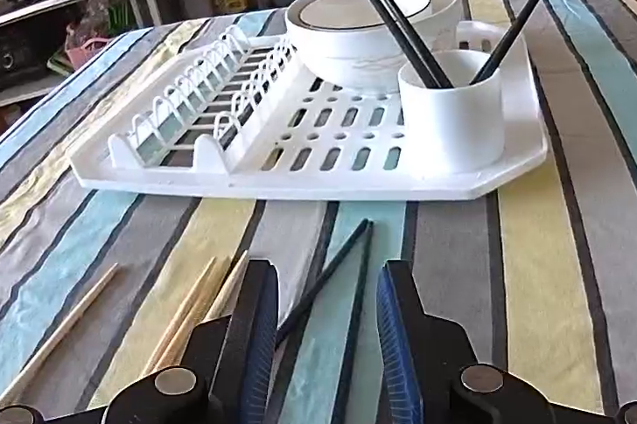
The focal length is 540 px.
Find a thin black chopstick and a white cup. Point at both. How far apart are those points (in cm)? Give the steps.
Thin black chopstick: at (513, 35), depth ~ 32.0 cm
White cup: at (455, 129), depth ~ 32.7 cm
Offset across the image ~ 7.0 cm
Depth offset = 32.7 - 32.0 = 0.7 cm
Straight-line distance = sqrt(offset across the image**2 + depth offset**2) = sqrt(7.0**2 + 0.7**2) = 7.0 cm
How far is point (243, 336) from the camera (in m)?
0.092
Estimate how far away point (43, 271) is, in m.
0.340
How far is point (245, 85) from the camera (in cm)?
52.8
